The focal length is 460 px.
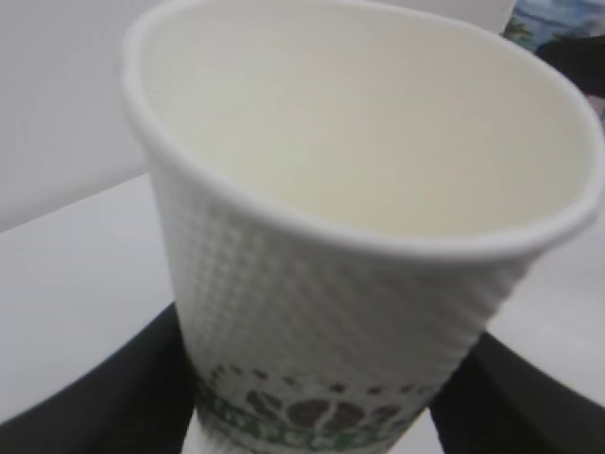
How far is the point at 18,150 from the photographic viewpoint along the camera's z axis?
39.8cm

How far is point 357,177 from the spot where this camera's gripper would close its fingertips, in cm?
4.2

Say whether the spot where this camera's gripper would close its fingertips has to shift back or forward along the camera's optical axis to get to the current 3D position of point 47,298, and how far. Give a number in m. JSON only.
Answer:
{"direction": "forward", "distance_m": 0.222}

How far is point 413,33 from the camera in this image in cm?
10.1

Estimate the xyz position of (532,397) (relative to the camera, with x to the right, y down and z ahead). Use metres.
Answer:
(0.037, 0.030, 0.075)

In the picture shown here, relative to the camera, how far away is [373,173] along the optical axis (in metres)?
0.118

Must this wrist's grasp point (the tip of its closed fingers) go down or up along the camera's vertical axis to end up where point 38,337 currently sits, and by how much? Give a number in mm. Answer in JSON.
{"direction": "down", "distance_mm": 52}

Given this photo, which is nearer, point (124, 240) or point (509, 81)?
point (509, 81)

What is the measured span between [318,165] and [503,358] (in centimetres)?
6.3

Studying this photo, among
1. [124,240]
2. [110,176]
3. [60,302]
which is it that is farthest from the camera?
[110,176]

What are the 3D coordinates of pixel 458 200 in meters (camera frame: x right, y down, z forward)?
(0.033, -0.003, 0.101)

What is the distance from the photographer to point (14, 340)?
0.308 m

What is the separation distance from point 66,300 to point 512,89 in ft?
1.123

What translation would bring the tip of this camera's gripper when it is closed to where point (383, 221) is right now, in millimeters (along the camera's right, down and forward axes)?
(19, -29, 1)

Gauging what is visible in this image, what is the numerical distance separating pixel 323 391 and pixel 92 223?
398 millimetres

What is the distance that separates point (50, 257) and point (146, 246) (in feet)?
0.239

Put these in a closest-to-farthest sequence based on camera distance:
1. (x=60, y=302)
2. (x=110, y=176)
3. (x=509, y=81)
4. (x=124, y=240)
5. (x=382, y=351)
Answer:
(x=382, y=351) < (x=509, y=81) < (x=60, y=302) < (x=124, y=240) < (x=110, y=176)

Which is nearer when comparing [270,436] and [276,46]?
[270,436]

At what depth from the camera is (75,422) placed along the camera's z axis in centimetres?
6.8

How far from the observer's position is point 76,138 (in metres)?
0.437

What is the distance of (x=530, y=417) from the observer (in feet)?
0.228

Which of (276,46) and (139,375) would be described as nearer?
(139,375)

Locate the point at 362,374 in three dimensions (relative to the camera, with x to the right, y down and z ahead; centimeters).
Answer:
(0.9, 2.4, 7.0)

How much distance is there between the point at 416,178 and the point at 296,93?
3.5 centimetres

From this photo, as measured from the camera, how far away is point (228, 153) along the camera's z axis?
115 millimetres

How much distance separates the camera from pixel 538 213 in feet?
0.252
